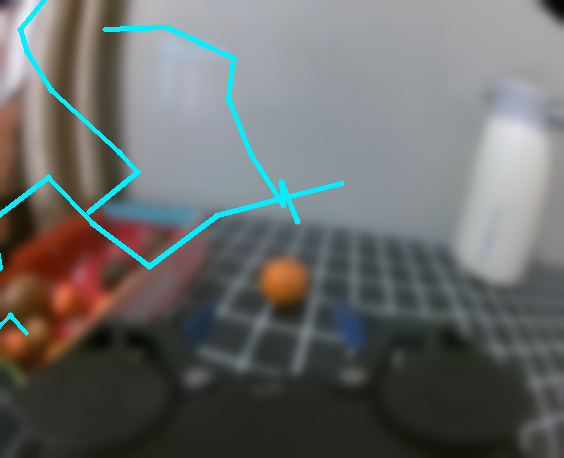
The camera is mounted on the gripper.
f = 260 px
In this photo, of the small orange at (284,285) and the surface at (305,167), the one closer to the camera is the small orange at (284,285).
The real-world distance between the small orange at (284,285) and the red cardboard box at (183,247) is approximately 9.7 cm.
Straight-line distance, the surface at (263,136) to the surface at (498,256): 38.5 cm.
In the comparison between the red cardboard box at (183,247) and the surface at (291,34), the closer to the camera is the red cardboard box at (183,247).
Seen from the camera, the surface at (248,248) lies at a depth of 32.7 cm.
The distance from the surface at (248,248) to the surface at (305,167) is 16.7 cm.
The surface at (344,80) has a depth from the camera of 33.2 cm.
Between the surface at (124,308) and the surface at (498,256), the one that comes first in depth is the surface at (124,308).
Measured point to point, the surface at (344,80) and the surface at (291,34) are 11.5 cm apart.
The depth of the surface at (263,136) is 40.3 cm.
